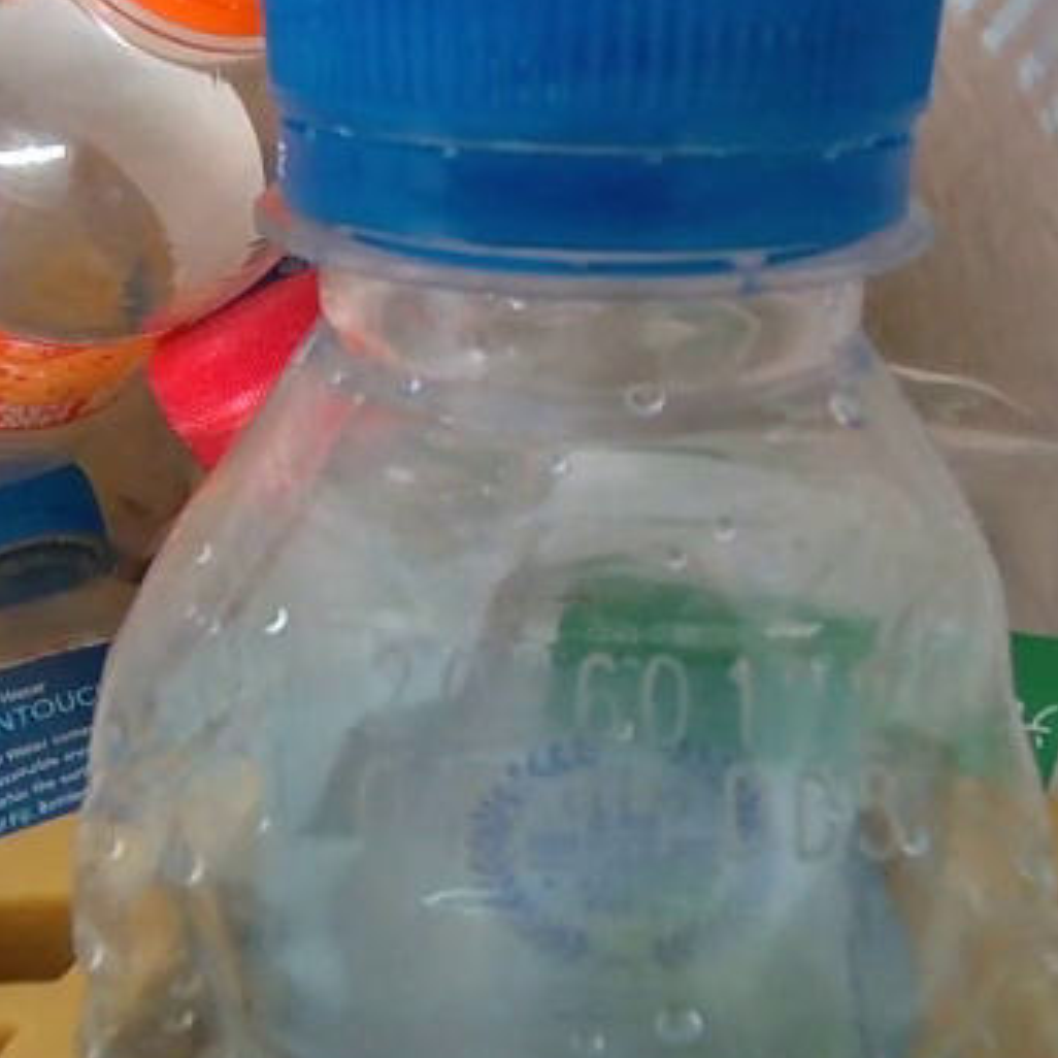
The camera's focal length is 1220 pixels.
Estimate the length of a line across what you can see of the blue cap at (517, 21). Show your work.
Actual size ≈ 3.6 cm
Endpoints: (267, 21), (938, 21)
Size in pixels = 938 - 267 = 671 px
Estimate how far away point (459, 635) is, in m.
0.062
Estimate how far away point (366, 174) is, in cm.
6.4
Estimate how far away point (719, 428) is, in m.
0.068
